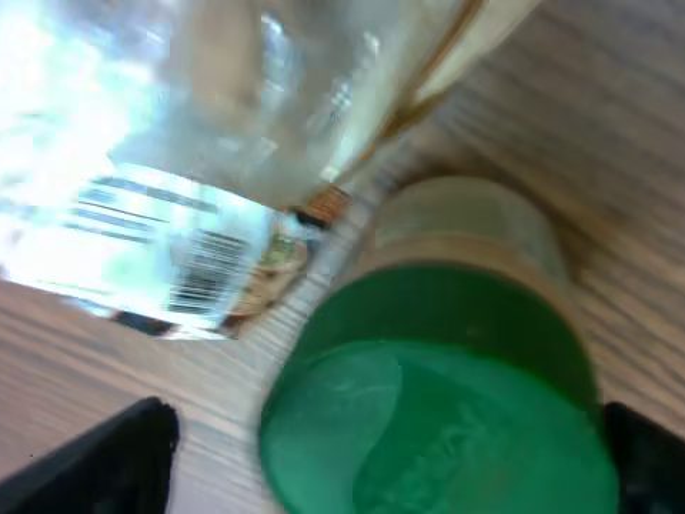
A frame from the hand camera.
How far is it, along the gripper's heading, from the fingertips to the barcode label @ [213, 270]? 3.5 cm.
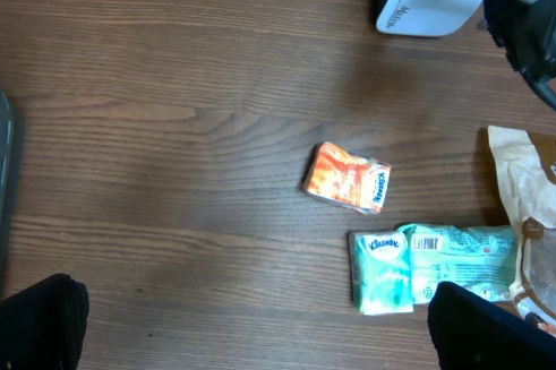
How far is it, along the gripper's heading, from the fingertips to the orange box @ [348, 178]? 23.9 cm.
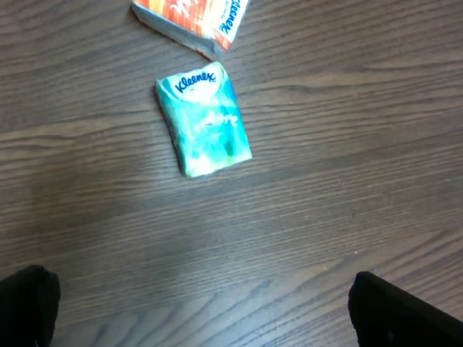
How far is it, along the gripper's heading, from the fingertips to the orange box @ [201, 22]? 16.9 cm.
